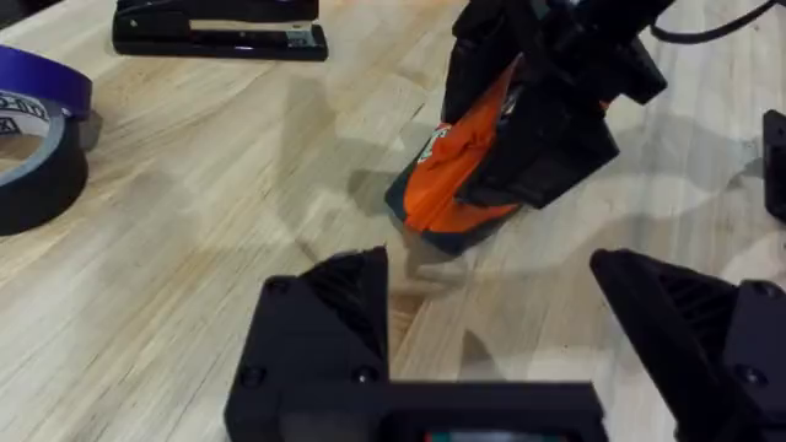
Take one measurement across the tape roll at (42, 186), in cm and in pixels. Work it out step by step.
Actual span ≈ 7.8 cm
Edges: (44, 100), (44, 222)
Span in pixels = 222 - 100 = 122 px
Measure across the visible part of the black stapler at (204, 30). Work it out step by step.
Actual span ≈ 18.0 cm
Edges: (113, 30), (322, 30)
Span in pixels = 322 - 113 = 209 px
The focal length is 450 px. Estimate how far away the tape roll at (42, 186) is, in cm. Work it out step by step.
Depth = focal length · actual span / span in pixels = 450 · 7.8 / 122 = 28.8 cm
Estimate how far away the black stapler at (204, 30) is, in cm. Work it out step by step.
Depth = focal length · actual span / span in pixels = 450 · 18.0 / 209 = 38.8 cm
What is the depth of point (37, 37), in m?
0.370
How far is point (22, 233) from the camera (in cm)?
28.8
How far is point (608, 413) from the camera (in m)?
0.326
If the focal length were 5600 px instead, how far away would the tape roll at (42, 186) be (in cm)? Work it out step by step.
Depth = focal length · actual span / span in pixels = 5600 · 7.8 / 122 = 358.0 cm
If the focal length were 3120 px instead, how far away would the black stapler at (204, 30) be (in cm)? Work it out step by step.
Depth = focal length · actual span / span in pixels = 3120 · 18.0 / 209 = 268.7 cm
